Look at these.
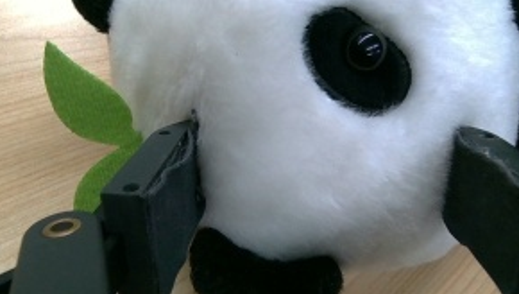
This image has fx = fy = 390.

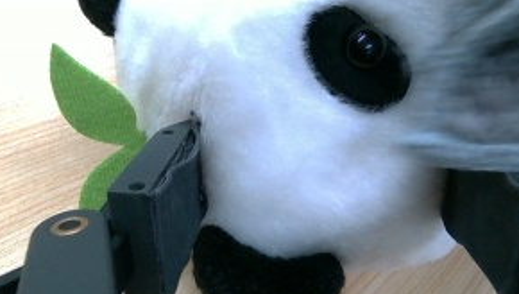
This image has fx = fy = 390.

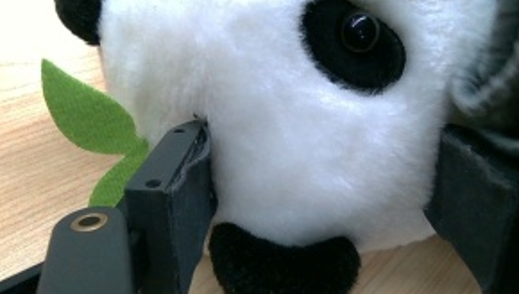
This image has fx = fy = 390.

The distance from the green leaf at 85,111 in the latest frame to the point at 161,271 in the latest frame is 7.8cm.
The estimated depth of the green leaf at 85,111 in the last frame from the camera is 13.2cm.
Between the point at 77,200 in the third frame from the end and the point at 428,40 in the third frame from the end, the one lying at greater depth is the point at 77,200 in the third frame from the end.
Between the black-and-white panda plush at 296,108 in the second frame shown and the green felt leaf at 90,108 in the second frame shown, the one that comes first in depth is the black-and-white panda plush.
